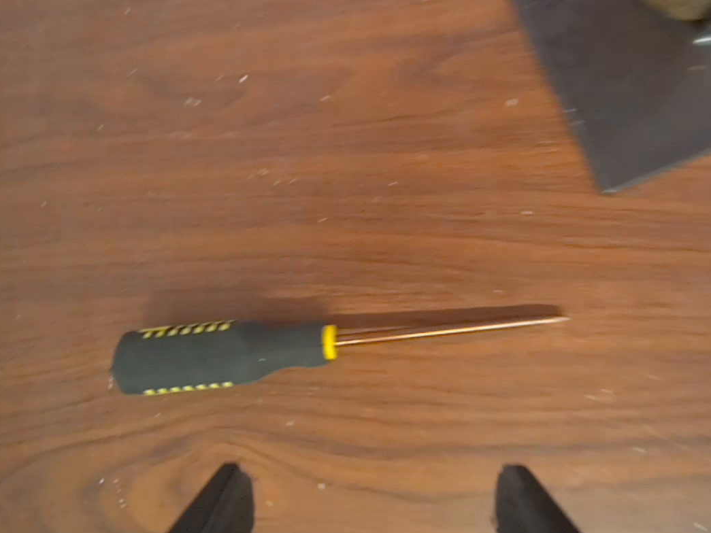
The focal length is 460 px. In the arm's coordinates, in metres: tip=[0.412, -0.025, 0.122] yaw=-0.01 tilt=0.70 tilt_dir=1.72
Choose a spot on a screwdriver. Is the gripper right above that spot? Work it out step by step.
Screwdriver: pixel (223, 353)
Spot straight below the gripper: (400, 392)
Offset right in the picture ≈ -0.070 m
Offset up in the picture ≈ 0.016 m
Picture right, in the arm's axes = (cos(yaw), sin(yaw)) = (cos(-0.01), sin(-0.01)) = (1.000, -0.010)
Picture up, in the arm's axes = (-sin(yaw), cos(yaw)) = (0.010, 1.000)
Move = offset right × picture right + offset up × picture up = -0.070 × (1.000, -0.010) + 0.016 × (0.010, 1.000) = (-0.070, 0.017) m
New position = tip + move = (0.412, -0.025) + (-0.070, 0.017) = (0.342, -0.008) m
Distance to move = √((-0.070)² + 0.017²) = 0.072 m
Lined up (within 0.02 m)? 0.072 ≥ 0.02, so no
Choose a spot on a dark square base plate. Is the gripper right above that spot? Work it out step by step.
Dark square base plate: pixel (663, 98)
Spot straight below the gripper: (400, 392)
Offset right in the picture ≈ 0.118 m
Offset up in the picture ≈ 0.115 m
Picture right, in the arm's axes = (cos(yaw), sin(yaw)) = (cos(-0.01), sin(-0.01)) = (1.000, -0.010)
Picture up, in the arm's axes = (-sin(yaw), cos(yaw)) = (0.010, 1.000)
Move = offset right × picture right + offset up × picture up = 0.118 × (1.000, -0.010) + 0.115 × (0.010, 1.000) = (0.119, 0.114) m
New position = tip + move = (0.412, -0.025) + (0.119, 0.114) = (0.531, 0.089) m
Distance to move = √(0.119² + 0.114²) = 0.165 m
Lined up (within 0.02 m)? 0.165 ≥ 0.02, so no
